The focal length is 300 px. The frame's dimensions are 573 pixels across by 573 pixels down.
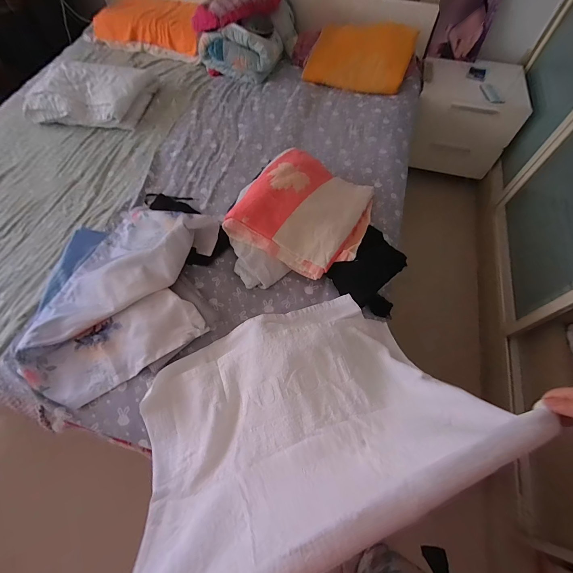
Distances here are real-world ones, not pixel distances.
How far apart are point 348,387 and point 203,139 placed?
1143 mm

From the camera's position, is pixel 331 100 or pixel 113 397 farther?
pixel 331 100

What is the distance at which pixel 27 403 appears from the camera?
77.7 centimetres

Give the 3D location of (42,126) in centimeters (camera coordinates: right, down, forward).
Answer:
(-106.6, -70.2, 130.6)

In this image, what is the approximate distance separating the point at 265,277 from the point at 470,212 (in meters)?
1.630

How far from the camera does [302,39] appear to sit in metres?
1.573

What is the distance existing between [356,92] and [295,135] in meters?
0.427

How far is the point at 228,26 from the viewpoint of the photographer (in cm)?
137.9

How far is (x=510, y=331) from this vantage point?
4.136ft

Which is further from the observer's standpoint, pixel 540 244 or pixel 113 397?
pixel 540 244

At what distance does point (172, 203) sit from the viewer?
40.96 inches

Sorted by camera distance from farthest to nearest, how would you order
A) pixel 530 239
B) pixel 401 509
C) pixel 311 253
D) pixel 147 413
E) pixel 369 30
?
pixel 369 30 → pixel 530 239 → pixel 311 253 → pixel 147 413 → pixel 401 509

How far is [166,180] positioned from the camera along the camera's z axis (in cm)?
114.6

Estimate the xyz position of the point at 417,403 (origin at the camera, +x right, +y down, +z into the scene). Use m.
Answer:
(0.301, 0.270, 0.688)

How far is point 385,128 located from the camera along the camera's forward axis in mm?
1367

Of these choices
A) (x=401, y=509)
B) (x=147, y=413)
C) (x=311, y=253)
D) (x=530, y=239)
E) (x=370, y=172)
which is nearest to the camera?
(x=401, y=509)

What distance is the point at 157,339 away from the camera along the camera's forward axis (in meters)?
0.795

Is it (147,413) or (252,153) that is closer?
(147,413)

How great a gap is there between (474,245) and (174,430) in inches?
75.47

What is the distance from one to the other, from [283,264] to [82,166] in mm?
929

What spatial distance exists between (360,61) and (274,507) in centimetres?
178.4

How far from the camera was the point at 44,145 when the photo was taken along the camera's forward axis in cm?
124.6

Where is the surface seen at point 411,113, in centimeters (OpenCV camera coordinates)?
(59.1, -82.0, 141.2)
